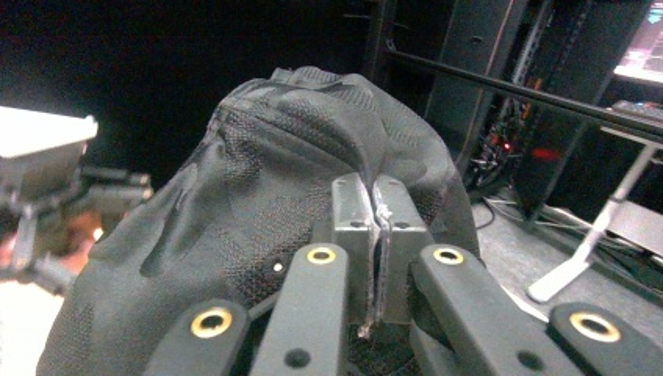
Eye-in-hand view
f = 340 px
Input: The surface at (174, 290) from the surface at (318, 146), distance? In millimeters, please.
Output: 67 mm
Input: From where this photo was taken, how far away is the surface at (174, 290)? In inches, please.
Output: 4.0 in
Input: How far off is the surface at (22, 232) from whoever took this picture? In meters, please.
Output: 0.238 m
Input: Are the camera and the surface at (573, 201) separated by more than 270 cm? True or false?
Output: False
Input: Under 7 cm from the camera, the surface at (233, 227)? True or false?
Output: False
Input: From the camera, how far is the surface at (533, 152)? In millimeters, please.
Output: 1784 mm
